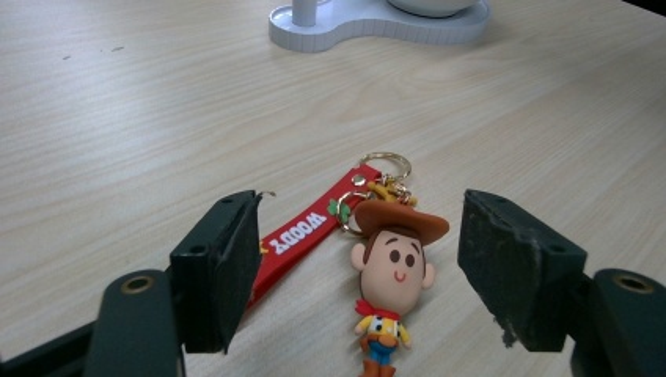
Operator: Distance of pixel (x=363, y=203) from the lens? No need to be exact.
Robot: roughly 141 mm
Operator: how far away is pixel (x=515, y=255) from pixel (x=421, y=256)
No need to be exact.
Robot: roughly 65 mm
Operator: I'd like to know the distance between pixel (x=272, y=179) and pixel (x=363, y=203). No need to be exact.
Robot: roughly 61 mm
Operator: how far behind pixel (x=515, y=255), depth-wise, is pixel (x=421, y=256)? No need to be exact.
Robot: roughly 64 mm
Operator: How far into the scene is pixel (x=443, y=110), counting from the camera? No need to be exact.
Robot: roughly 245 mm
Operator: From where this photo was taken, how far away is pixel (x=362, y=22)? No need to be exact.
Robot: roughly 300 mm
Operator: Distance of pixel (x=569, y=90) from the lens? No need to be exact.
Robot: roughly 289 mm
